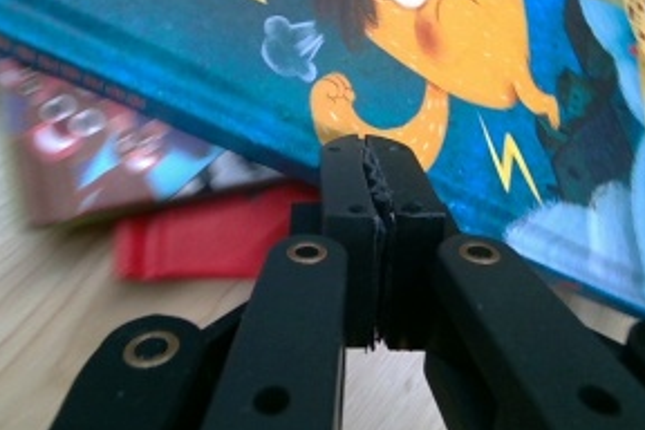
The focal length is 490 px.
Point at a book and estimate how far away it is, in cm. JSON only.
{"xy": [106, 164], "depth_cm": 9.3}
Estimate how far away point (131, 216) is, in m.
0.101
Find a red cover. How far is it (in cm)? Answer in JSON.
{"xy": [202, 240], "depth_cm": 10.8}
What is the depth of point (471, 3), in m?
0.146
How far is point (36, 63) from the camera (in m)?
0.081
